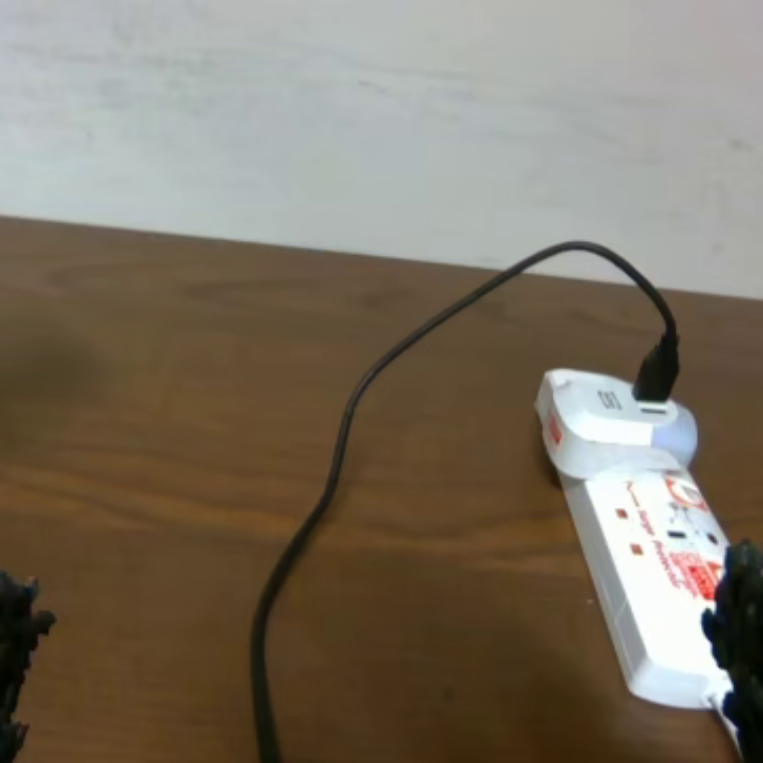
Could you tell me how far to the left or right the black plug is from the fingers? Report lengths in centimetres. -> 16.4 centimetres right to line up with the black plug.
Tell me the distance from the camera to the black plug. Report lengths in centimetres. -> Somewhere near 37.2 centimetres.
